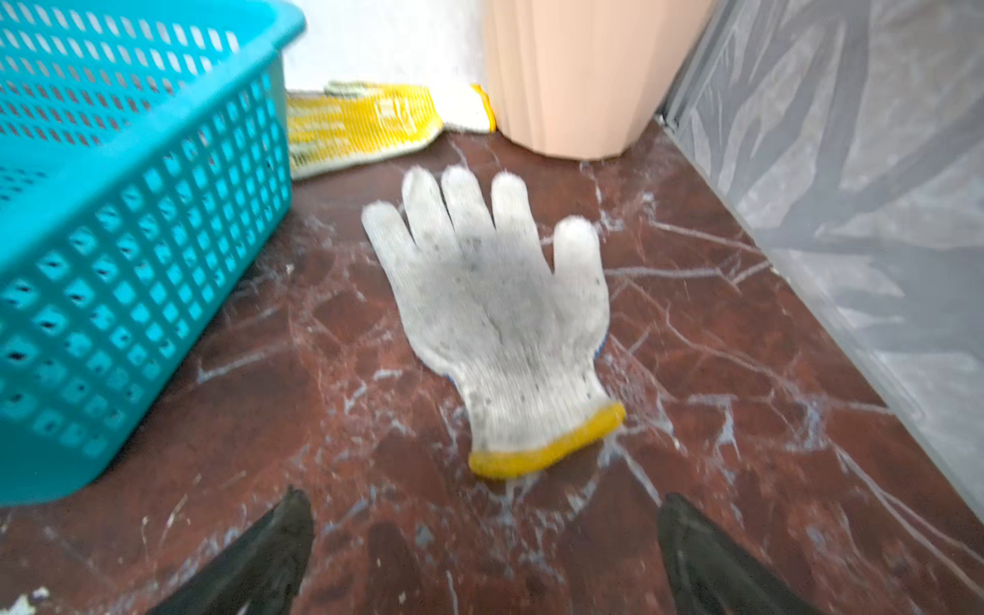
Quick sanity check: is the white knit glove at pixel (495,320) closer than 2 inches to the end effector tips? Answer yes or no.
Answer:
no
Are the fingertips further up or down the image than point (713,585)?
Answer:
up
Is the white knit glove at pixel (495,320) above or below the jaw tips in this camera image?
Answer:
above
